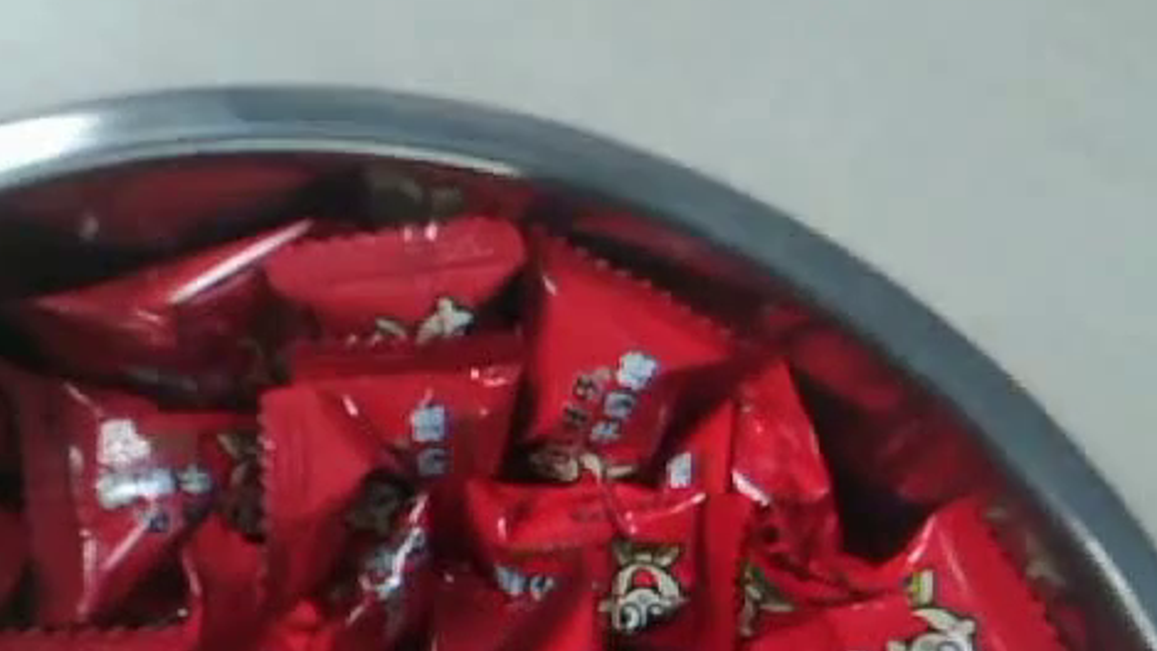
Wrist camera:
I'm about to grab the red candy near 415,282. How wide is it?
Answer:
1.3 cm
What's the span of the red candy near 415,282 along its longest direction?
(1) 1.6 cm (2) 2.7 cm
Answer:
(2) 2.7 cm
